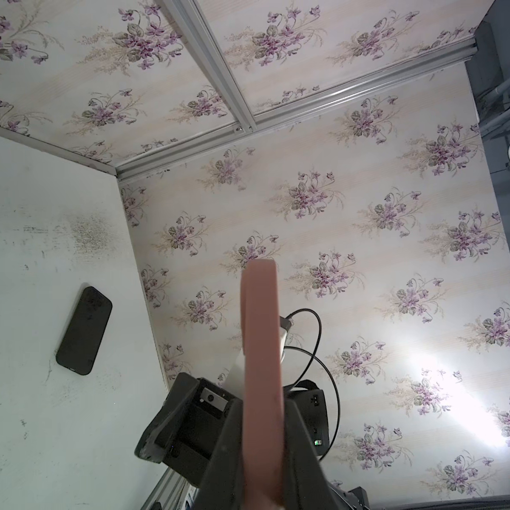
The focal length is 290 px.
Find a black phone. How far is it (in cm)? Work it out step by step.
Pixel: (78, 349)
Edge pixels: (69, 323), (102, 337)
Size in pixels = sqrt((102 - 69)^2 + (337 - 323)^2) = 36 px
Physical size ≈ 6.7 cm
Depth = focal length * physical size / size in pixels = 290 * 6.7 / 36 = 54.0 cm
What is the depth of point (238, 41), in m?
0.52
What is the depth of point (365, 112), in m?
0.75
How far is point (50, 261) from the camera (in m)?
0.53
